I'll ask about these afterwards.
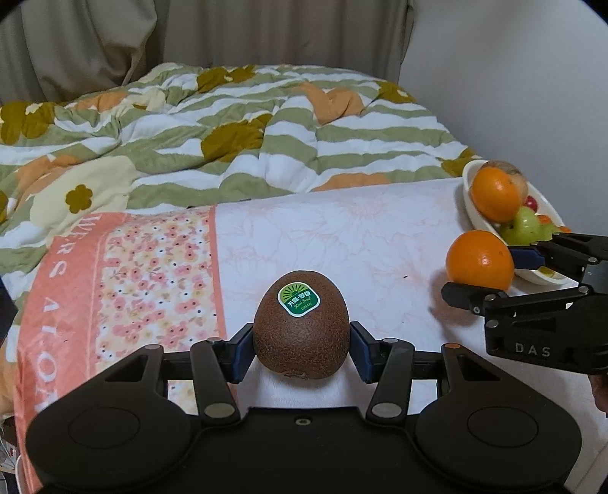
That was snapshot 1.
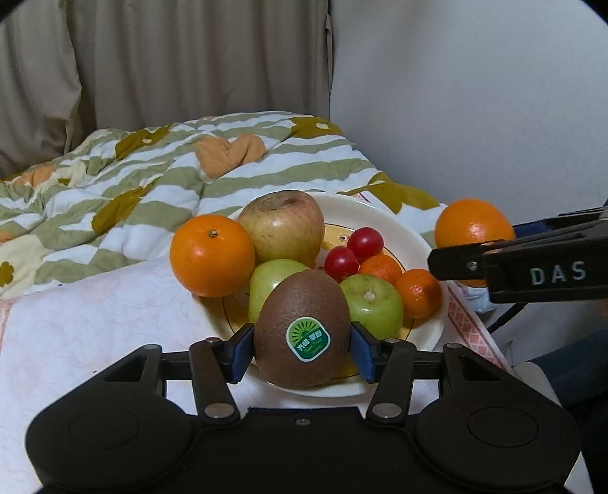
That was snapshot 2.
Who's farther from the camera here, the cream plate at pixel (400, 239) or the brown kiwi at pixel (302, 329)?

The cream plate

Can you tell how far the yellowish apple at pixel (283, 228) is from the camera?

20.1 centimeters

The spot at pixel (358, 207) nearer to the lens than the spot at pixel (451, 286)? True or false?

False

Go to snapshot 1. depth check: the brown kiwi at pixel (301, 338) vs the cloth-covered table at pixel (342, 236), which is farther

The cloth-covered table

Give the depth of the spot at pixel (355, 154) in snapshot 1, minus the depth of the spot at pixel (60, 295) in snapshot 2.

44.1 centimeters

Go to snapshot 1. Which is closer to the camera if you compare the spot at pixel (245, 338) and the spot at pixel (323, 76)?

The spot at pixel (245, 338)

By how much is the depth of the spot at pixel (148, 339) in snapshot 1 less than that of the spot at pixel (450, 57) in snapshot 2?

33.9 centimeters

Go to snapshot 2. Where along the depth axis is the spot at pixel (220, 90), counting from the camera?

108.0 centimeters

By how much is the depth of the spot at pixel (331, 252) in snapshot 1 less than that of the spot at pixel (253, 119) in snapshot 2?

76.3 centimeters

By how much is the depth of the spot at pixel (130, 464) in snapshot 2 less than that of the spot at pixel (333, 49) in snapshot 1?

103.9 centimeters

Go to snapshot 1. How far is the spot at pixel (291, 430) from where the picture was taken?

5.7 centimeters

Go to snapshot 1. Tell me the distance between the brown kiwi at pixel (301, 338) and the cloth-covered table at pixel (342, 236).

14.3 centimeters

